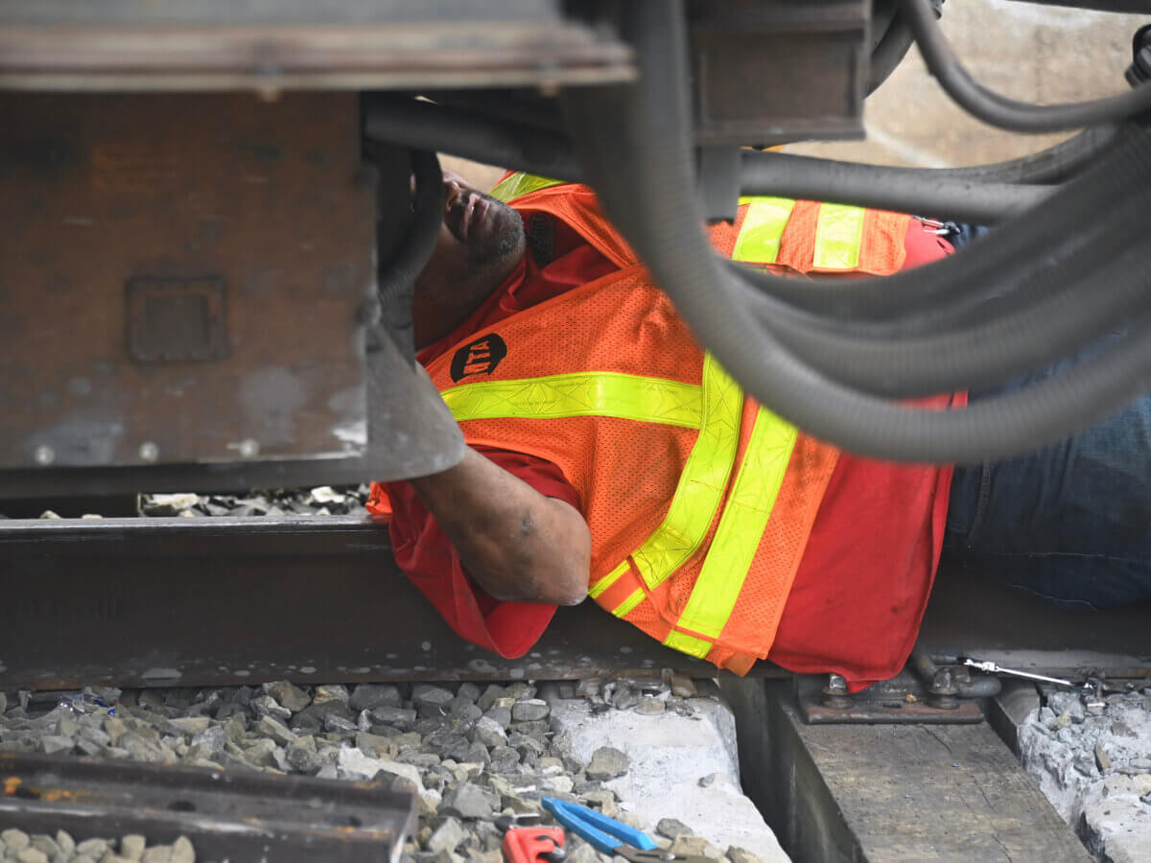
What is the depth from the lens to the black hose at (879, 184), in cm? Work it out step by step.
Edge pixels: (740, 166), (1035, 205)
True size parallel to the image plane: about 27.3 cm
Size in the image = sqrt((1035 - 740)^2 + (205 - 166)^2) = 298 px
Focal length: about 7020 px
Distance = focal length * true size / size in the image = 7020 * 27.3 / 298 = 643.1 cm
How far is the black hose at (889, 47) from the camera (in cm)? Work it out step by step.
Edge pixels: (878, 0), (871, 93)
True size parallel to the image plane: about 8.8 cm
Size in the image = sqrt((878 - 871)^2 + (93 - 0)^2) = 93 px
Distance = focal length * true size / size in the image = 7020 * 8.8 / 93 = 664.3 cm
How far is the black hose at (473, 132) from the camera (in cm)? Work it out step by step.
Edge pixels: (363, 110), (577, 160)
True size parallel to the image plane: about 20.2 cm
Size in the image = sqrt((577 - 363)^2 + (160 - 110)^2) = 220 px
Distance = focal length * true size / size in the image = 7020 * 20.2 / 220 = 644.6 cm
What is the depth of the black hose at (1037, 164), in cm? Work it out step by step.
Edge pixels: (943, 177), (1117, 130)
True size parallel to the image plane: about 16.8 cm
Size in the image = sqrt((1117 - 943)^2 + (177 - 130)^2) = 180 px
Distance = focal length * true size / size in the image = 7020 * 16.8 / 180 = 655.2 cm
